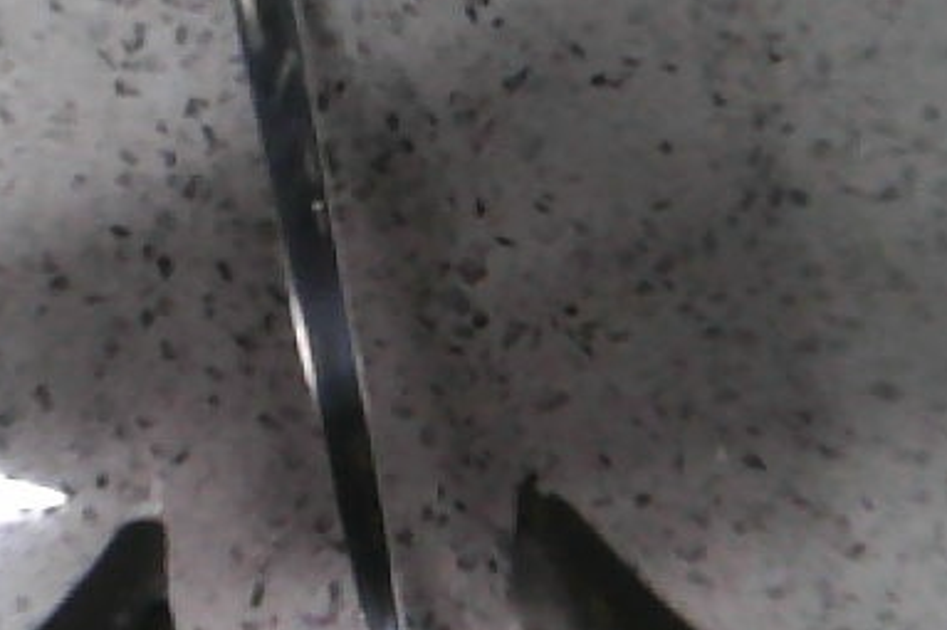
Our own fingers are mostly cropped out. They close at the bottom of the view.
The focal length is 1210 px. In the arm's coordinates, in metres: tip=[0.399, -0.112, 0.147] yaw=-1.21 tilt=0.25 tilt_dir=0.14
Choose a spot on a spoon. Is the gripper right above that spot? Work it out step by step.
Spoon: at (307, 270)
Going straight down, the gripper lands at: (334, 493)
Error right in the image ~ -0.003 m
Error up in the image ~ 0.028 m
Image right, in the arm's axes = (cos(yaw), sin(yaw)) = (cos(-1.21), sin(-1.21)) = (0.353, -0.936)
Image up, in the arm's axes = (-sin(yaw), cos(yaw)) = (0.936, 0.353)
Move = error right * image right + error up * image up = -0.003 * (0.353, -0.936) + 0.028 * (0.936, 0.353) = (0.025, 0.013) m
New position = tip + move = (0.399, -0.112) + (0.025, 0.013) = (0.424, -0.099) m
Length of the move = sqrt(0.025**2 + 0.013**2) = 0.028 m
Lined up (within 0.02 m)? 0.028 >= 0.02, so no
